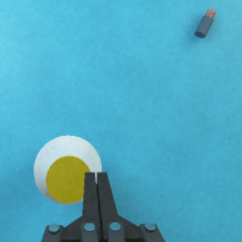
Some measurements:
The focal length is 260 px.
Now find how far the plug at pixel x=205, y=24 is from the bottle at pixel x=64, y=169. 0.33 metres
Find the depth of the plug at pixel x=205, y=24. 0.40 metres
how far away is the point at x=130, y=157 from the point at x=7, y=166 0.17 metres
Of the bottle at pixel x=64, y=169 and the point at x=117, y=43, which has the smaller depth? the bottle at pixel x=64, y=169
